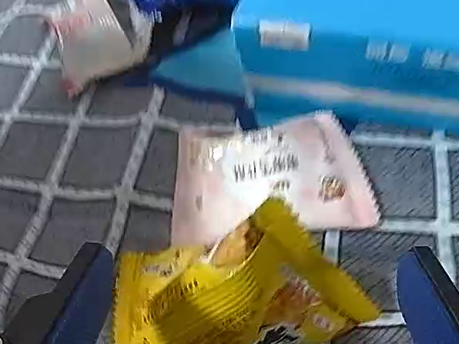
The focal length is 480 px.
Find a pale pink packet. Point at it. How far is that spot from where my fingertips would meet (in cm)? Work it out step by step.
Where the fingertips would meet: at (261, 259), depth ≈ 12.9 cm
Pale pink packet: at (269, 173), depth ≈ 17.2 cm
Ahead = object depth - fingertip depth = 17.2 - 12.9 = 4.3 cm
Right of the fingertips ≈ 0.3 cm
Down from the fingertips ≈ -2.0 cm
Total distance = sqrt(ahead^2 + right^2 + down^2) = sqrt(4.3^2 + 0.3^2 + (-2.0)^2) = 4.8 cm
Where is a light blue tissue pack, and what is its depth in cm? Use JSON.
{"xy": [424, 21], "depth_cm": 15.5}
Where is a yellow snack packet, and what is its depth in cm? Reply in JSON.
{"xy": [225, 328], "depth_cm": 11.4}
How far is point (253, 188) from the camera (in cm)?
17.0
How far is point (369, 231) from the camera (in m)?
0.170
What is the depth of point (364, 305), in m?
0.141
